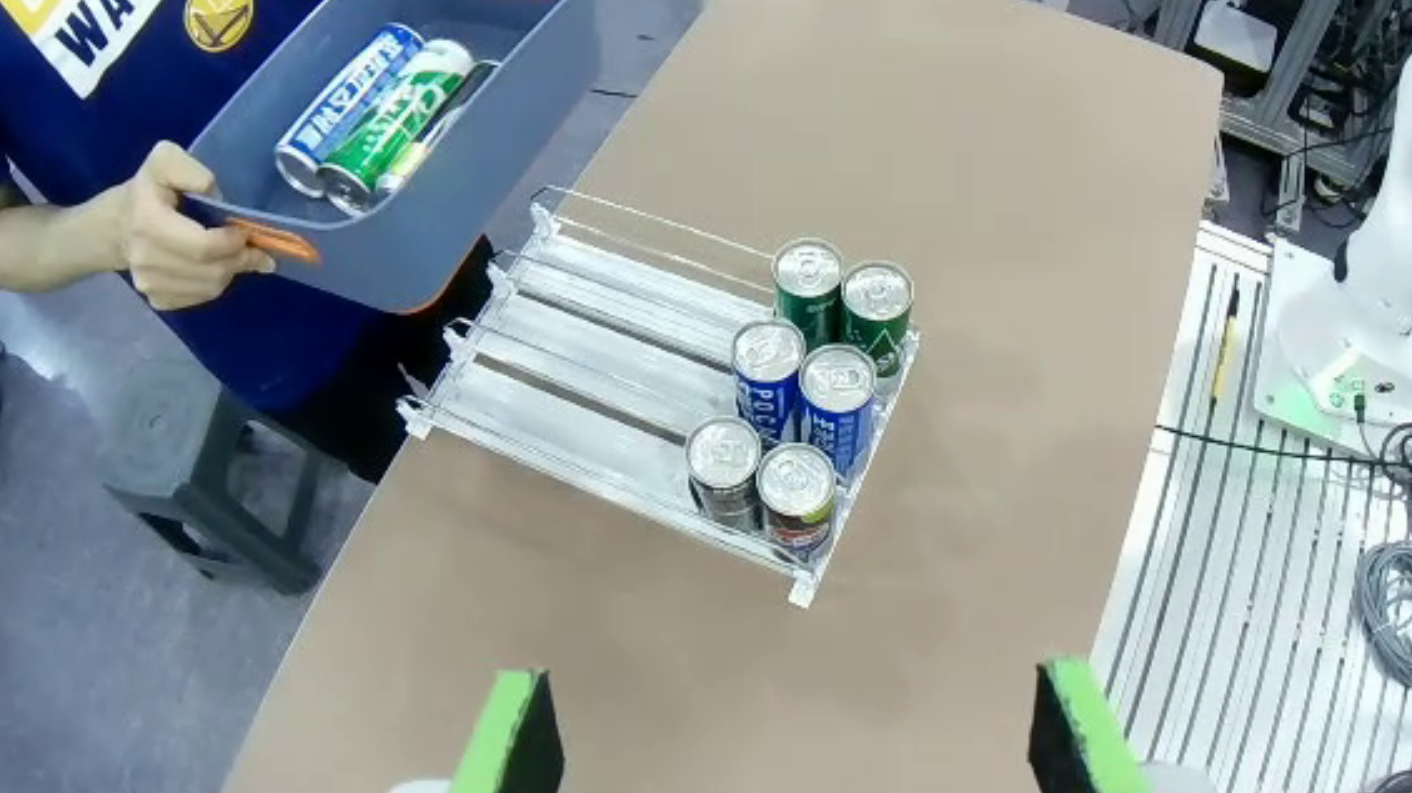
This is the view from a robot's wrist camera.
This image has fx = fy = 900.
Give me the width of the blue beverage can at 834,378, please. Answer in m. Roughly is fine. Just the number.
0.05
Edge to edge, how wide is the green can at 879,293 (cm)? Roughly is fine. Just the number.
4
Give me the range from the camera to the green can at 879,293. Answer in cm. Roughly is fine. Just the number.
63
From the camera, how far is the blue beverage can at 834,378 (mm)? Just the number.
599
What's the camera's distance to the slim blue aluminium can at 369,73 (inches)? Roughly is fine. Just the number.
21
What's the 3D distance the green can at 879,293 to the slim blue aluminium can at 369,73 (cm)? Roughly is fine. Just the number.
39
